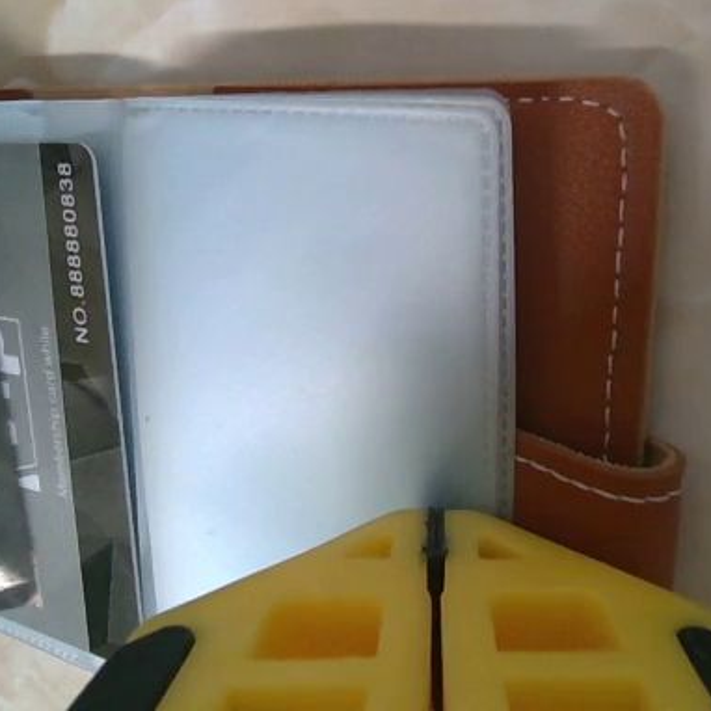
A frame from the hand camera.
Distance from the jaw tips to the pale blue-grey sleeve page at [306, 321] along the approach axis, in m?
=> 0.011 meters.
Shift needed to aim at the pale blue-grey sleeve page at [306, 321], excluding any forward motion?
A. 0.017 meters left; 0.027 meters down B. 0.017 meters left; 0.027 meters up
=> B
